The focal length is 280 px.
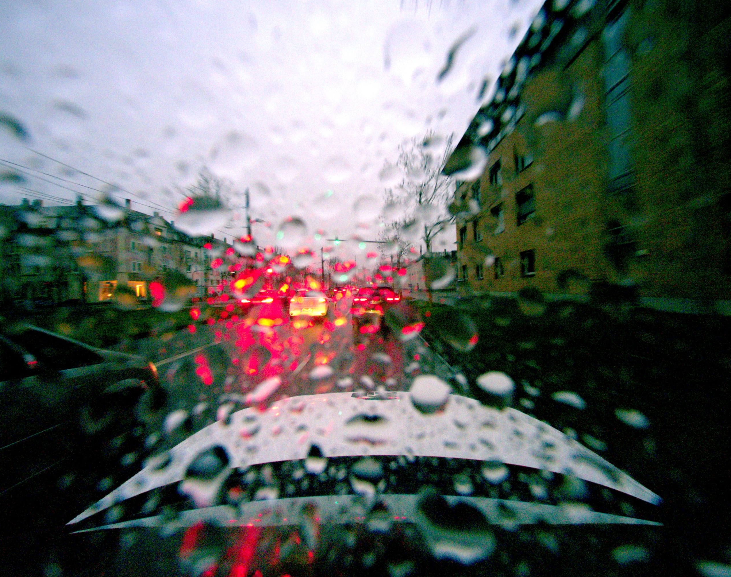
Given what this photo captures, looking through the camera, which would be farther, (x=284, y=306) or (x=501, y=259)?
(x=501, y=259)

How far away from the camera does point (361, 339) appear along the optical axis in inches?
376

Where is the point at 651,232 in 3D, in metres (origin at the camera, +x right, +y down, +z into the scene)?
(9.66, -1.84, 9.22)

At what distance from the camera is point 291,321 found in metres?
11.9

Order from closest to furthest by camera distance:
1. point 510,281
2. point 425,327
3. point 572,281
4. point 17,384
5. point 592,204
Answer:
point 17,384 < point 425,327 < point 592,204 < point 572,281 < point 510,281

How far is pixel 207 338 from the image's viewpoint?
29.4ft

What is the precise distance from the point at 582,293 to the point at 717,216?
18.1 ft

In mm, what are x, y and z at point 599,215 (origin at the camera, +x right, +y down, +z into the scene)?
(9659, -2968, 11272)

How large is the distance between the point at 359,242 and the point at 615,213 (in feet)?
57.6

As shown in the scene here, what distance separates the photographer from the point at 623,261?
465 inches

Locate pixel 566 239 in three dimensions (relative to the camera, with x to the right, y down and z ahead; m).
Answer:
(9.72, -2.34, 13.29)

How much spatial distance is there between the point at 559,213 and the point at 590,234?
7.56ft

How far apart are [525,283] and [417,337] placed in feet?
37.5

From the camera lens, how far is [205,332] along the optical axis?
1017 cm

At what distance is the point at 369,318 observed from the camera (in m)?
9.66

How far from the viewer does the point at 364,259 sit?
9.68m

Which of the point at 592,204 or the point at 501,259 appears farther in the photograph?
the point at 501,259

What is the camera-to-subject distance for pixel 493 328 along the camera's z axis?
25.6 feet

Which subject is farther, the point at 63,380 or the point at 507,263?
the point at 507,263

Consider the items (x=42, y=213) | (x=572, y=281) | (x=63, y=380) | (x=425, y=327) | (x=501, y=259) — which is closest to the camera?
(x=63, y=380)

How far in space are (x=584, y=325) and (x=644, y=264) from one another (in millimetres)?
4458

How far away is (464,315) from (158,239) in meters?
60.8

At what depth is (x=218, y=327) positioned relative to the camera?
11288mm
